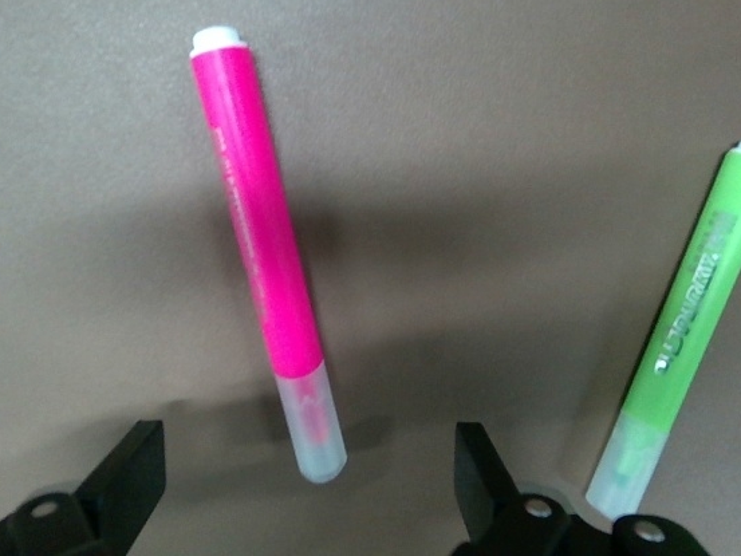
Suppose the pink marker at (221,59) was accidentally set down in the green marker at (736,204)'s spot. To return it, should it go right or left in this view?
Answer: left
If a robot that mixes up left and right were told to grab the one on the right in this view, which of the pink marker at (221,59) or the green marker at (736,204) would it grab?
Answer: the pink marker
